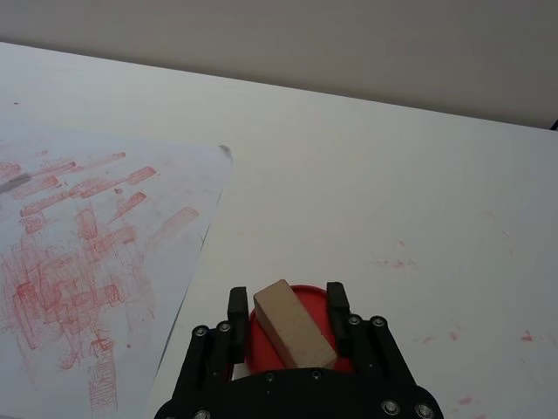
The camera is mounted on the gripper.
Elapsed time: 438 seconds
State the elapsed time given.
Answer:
438 seconds
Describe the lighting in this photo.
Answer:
The lighting is soft and rather dim, with no harsh shadows.
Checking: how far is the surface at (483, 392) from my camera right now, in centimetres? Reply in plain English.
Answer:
Looks like 18.2 centimeters.
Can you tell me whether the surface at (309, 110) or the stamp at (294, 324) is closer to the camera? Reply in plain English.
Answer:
I'd say the stamp at (294, 324).
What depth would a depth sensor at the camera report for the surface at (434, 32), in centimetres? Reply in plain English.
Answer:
Looks like 28.2 centimeters.
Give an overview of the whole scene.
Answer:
A black gripper reaches in from the bottom of the view, with a wooden block and a round red object between its fingers. A white sheet covered in smudged red marks lies on the left of a white tabletop. More faint red smudges dot the table on the right, and a plain wall is behind it.
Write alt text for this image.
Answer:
A black gripper at a wooden block and a round red object on a white table, beside a sheet of paper with red marks.
